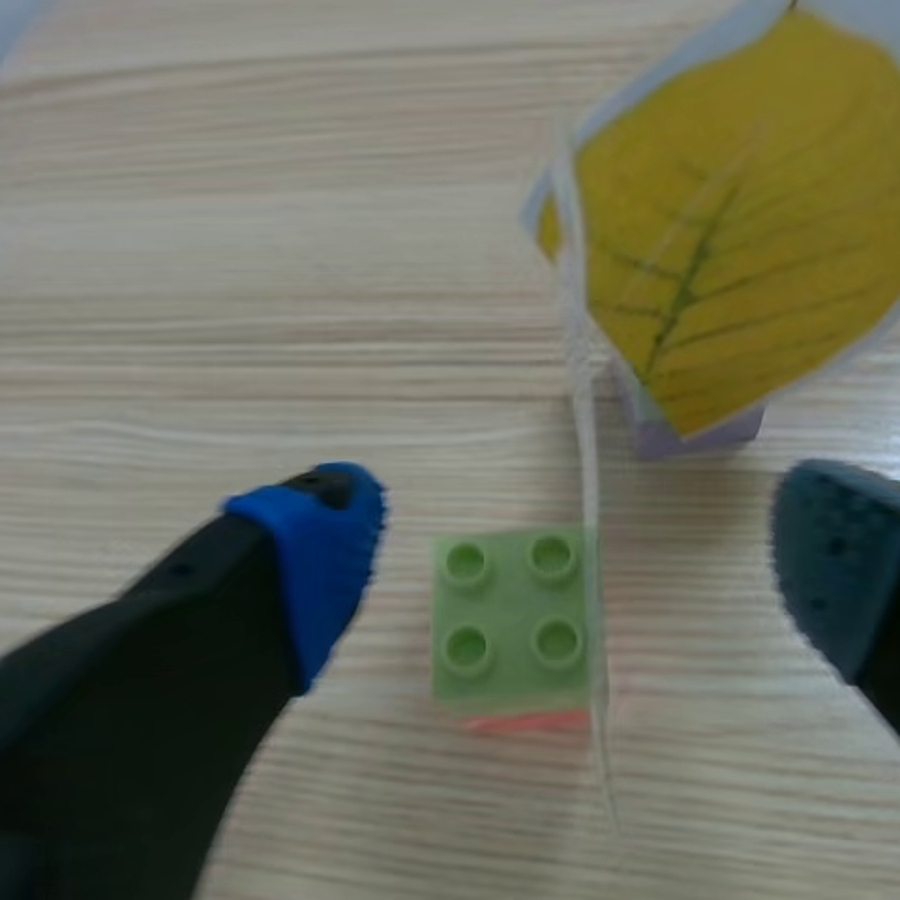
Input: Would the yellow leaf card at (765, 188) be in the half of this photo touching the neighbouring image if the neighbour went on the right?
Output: yes
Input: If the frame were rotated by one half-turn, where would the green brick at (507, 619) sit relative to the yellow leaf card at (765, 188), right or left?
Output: right
